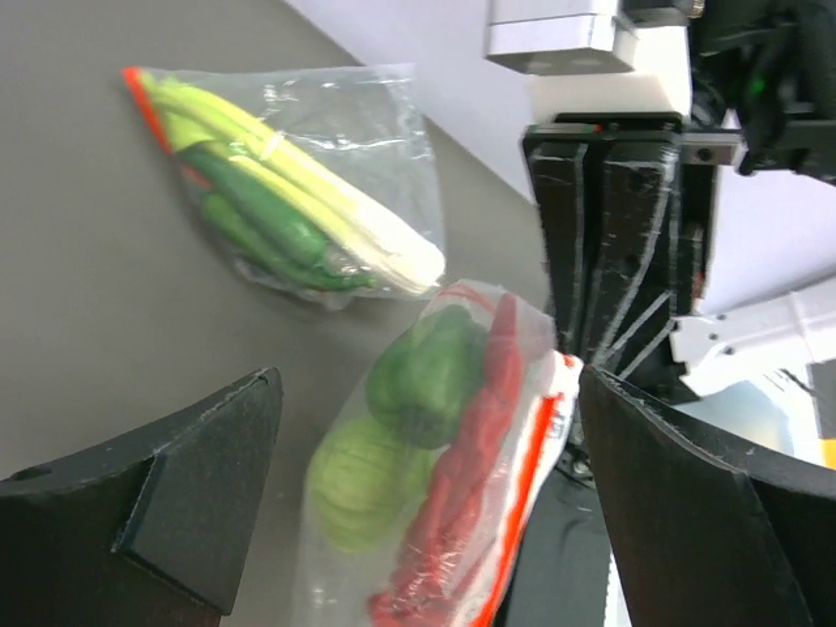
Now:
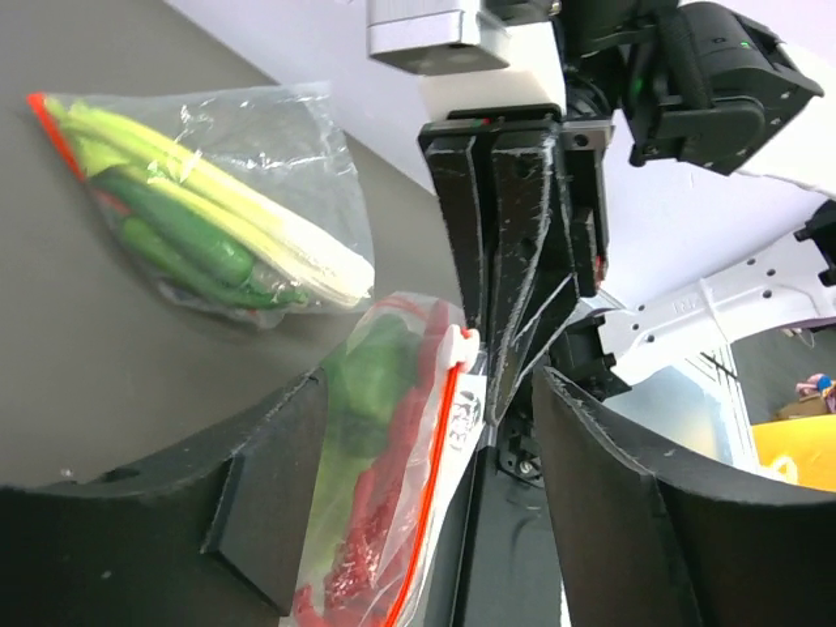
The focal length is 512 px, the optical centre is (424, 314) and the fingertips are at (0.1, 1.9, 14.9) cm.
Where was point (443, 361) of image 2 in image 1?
[541, 386]
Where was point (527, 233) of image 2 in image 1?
[632, 250]
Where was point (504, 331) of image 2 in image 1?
[597, 349]
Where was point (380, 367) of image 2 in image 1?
[447, 361]
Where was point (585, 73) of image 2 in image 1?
[704, 74]
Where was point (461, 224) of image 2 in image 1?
[561, 234]
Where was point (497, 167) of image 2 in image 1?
[608, 179]
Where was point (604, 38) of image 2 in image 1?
[732, 37]
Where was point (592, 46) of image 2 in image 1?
[717, 45]
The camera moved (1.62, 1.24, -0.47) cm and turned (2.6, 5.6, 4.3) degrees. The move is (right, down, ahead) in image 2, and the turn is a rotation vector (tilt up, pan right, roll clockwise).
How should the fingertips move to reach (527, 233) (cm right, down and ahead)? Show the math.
In image 1: (632, 250)
Lens distortion: small
With the camera's turn undone = (632, 250) rotated by (-2.6, -5.6, -4.3) degrees = (571, 262)
Shift in x = 571 − 527 = 44 px
Pixels from centre = 571 − 424 = 147 px
Depth = (focal length × move right − pixels from centre × move ahead) / shift = (512 × 1.62 − 147 × (-0.47)) / 44 = (829.44 − (-69.09)) / 44 = 898.53 / 44 = 20.4 cm
Right of the camera = (x − centre x) × depth / focal length = (527 − 424) × 20.4 / 512 = 4.1 cm
Down from the camera = (y − centre y) × depth / focal length = (233 − 314) × 20.4 / 512 = -3.2 cm
From the fingertips = (right, down, depth) − fingertips = (4.1, -3.2, 20.4) − (0.1, 1.9, 14.9) = (4.0, -5.1, 5.5) cm
Between the fingers? no
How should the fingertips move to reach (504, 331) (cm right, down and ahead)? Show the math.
In image 1: (597, 349)
Lens distortion: small
With the camera's turn undone = (597, 349) rotated by (-2.6, -5.6, -4.3) degrees = (546, 360)
Shift in x = 546 − 504 = 42 px
Pixels from centre = 546 − 424 = 122 px
Depth = (focal length × move right − pixels from centre × move ahead) / shift = (512 × 1.62 − 122 × (-0.47)) / 42 = (829.44 − (-57.34)) / 42 = 886.78 / 42 = 21.1 cm
Right of the camera = (x − centre x) × depth / focal length = (504 − 424) × 21.1 / 512 = 3.3 cm
Down from the camera = (y − centre y) × depth / focal length = (331 − 314) × 21.1 / 512 = 0.7 cm
From the fingertips = (right, down, depth) − fingertips = (3.3, 0.7, 21.1) − (0.1, 1.9, 14.9) = (3.2, -1.2, 6.2) cm
Between the fingers? no
